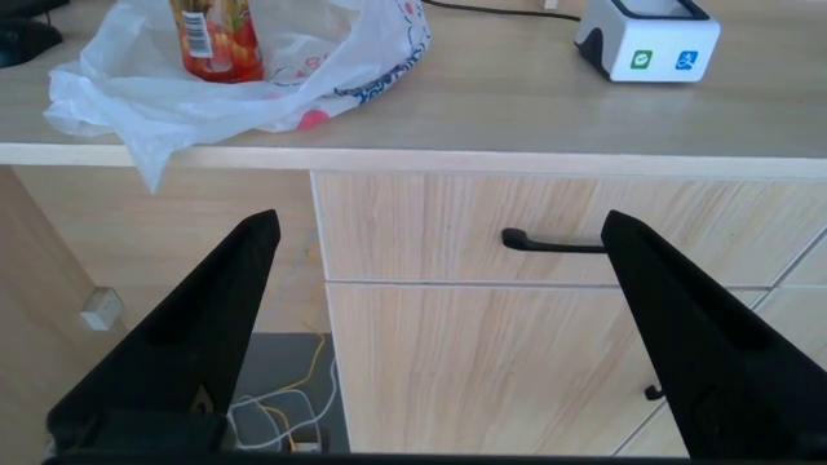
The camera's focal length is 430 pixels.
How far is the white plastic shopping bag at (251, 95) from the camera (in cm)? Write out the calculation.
True size ≈ 23.7 cm
Endpoints: (51, 95), (375, 95)
Size in the image = 375 - 51 = 324 px
Depth = focal length · true size / size in the image = 430 · 23.7 / 324 = 31.5 cm
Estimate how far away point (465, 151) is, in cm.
33.1
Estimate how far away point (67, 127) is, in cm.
32.4
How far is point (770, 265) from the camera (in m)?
0.423
